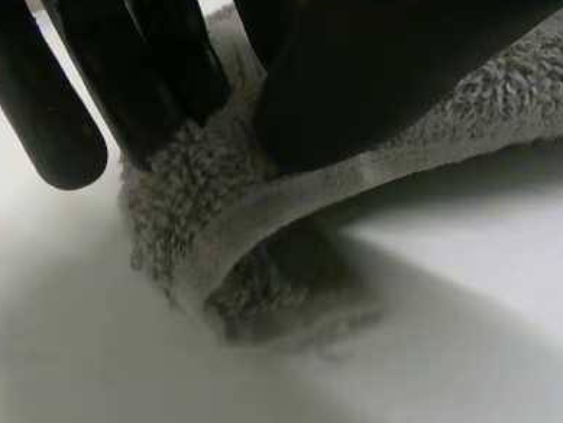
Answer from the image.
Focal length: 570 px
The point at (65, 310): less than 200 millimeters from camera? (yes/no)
no
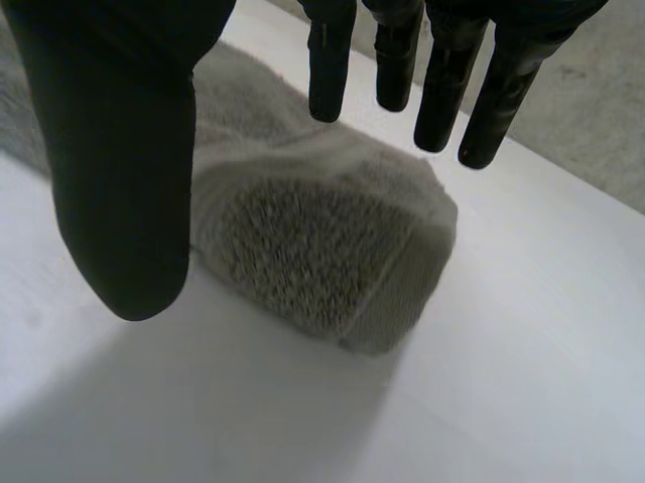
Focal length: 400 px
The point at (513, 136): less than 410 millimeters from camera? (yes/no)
no
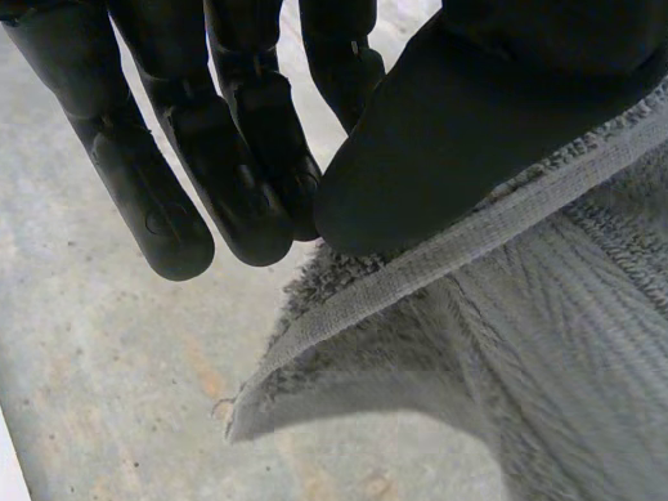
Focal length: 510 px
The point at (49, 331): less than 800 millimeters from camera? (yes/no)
yes
